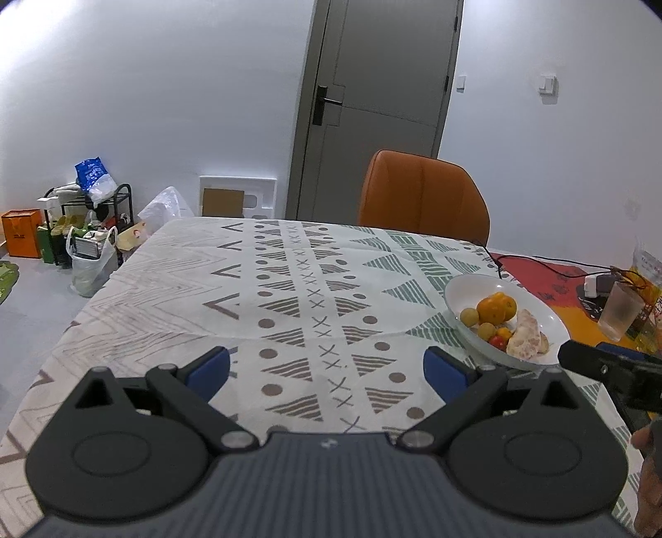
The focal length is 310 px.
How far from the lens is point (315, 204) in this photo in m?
1.860

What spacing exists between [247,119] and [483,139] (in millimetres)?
1293

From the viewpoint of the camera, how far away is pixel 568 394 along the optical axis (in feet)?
0.218

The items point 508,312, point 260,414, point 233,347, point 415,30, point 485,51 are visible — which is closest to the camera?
point 260,414

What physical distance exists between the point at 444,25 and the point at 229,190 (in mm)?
1730

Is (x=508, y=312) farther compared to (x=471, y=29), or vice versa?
(x=471, y=29)

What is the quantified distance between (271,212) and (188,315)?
154.6cm

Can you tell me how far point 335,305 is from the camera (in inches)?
15.33

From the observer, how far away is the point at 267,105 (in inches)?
59.97

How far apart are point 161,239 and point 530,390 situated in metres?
0.554

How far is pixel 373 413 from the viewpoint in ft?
0.844

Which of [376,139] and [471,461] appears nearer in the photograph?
[471,461]

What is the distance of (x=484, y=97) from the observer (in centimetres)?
127.4

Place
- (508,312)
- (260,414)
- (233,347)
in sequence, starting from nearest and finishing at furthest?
(260,414), (233,347), (508,312)

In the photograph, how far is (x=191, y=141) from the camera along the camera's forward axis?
1545 millimetres

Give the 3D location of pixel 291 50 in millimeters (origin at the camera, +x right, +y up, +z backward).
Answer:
(-205, 1259, -1372)

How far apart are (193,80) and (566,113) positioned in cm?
183.9

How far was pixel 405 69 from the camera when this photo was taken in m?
1.503

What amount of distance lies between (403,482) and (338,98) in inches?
72.60

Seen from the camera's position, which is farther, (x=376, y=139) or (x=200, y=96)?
(x=376, y=139)

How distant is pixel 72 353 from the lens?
0.233 meters

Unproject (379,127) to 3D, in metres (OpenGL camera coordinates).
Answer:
(0.307, 0.891, -1.677)

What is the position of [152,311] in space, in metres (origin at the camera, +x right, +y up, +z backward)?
(-0.207, -0.042, -0.320)
